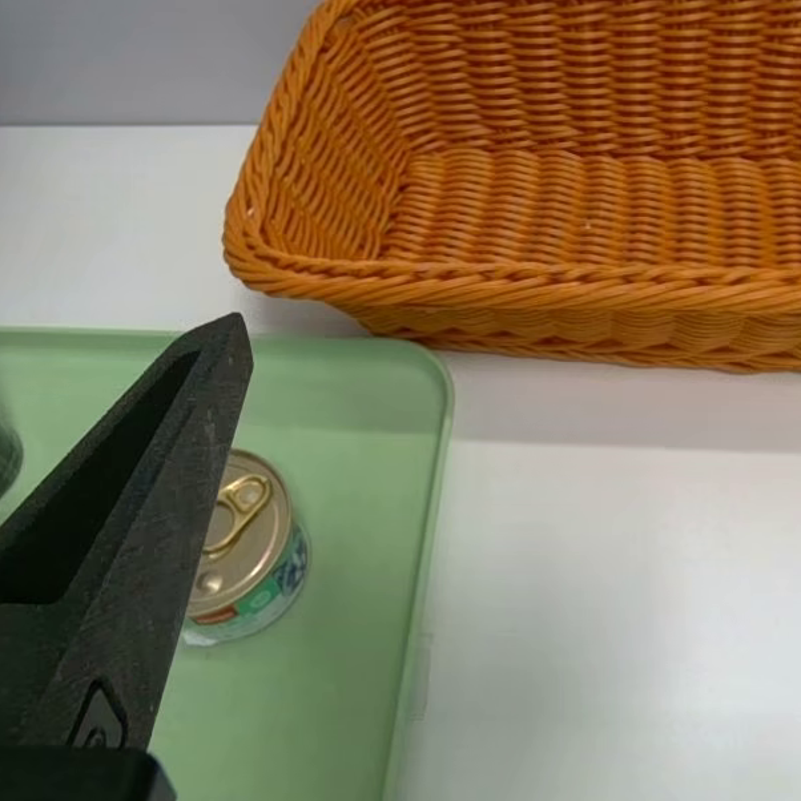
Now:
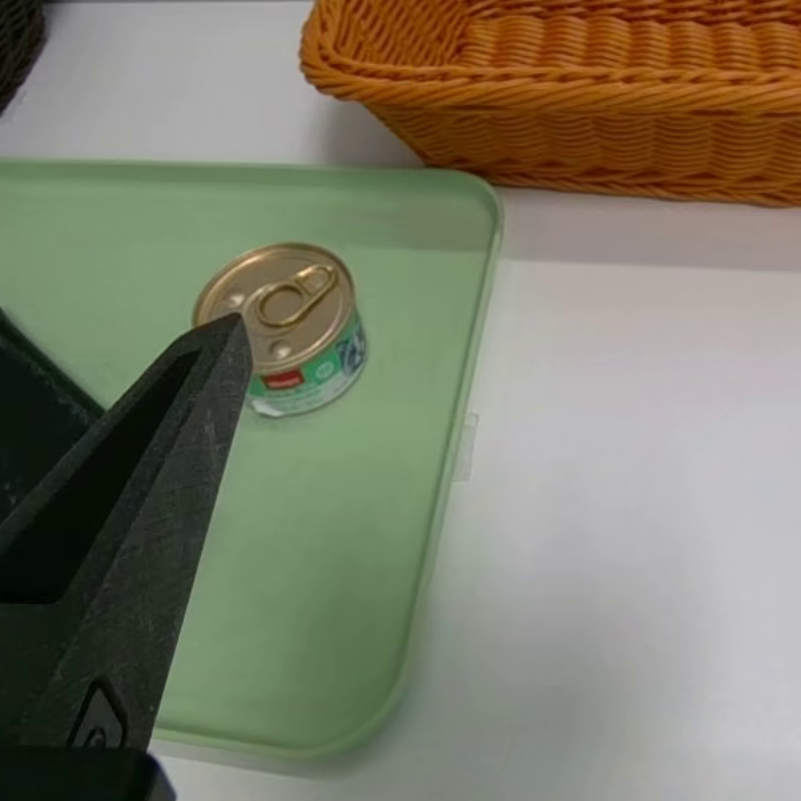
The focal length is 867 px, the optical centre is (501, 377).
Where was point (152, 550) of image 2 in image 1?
on the gripper
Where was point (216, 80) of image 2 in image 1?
[141, 221]
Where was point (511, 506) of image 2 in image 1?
[472, 750]
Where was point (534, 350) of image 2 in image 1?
[491, 553]
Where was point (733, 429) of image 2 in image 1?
[710, 647]
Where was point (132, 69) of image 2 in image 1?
[49, 207]
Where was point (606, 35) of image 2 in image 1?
[557, 173]
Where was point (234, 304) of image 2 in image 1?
hidden
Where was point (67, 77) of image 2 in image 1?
out of view
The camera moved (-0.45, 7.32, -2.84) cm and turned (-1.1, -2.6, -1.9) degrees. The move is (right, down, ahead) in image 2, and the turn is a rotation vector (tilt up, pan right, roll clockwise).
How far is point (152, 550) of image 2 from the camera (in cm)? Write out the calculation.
Match in image 1: it moves with the camera, so can't triangulate
Depth: about 8.5 cm
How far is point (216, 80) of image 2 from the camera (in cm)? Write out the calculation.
Match in image 1: (141, 221)
Lens distortion: small
Without the rotation = (141, 221) rotated by (1.1, 2.6, 1.9) degrees = (191, 196)
Parallax in y = 196 - 80 = 116 px
Pixels from centre = 196 - 377 = -181 px
Depth = (focal length * move down - pixels from centre * move ahead) / parallax = (867 * 7.32 - (-181) * (-2.84)) / 116 = (6346.44 - 514.04) / 116 = 5832.4 / 116 = 50.3 cm
